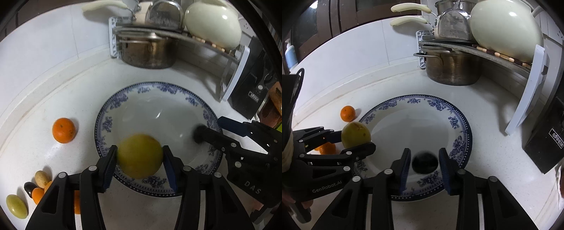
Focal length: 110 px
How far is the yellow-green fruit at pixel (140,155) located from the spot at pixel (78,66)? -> 32.9 centimeters
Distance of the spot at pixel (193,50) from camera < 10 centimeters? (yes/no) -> No
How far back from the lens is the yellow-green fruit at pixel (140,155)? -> 8.1 centimeters
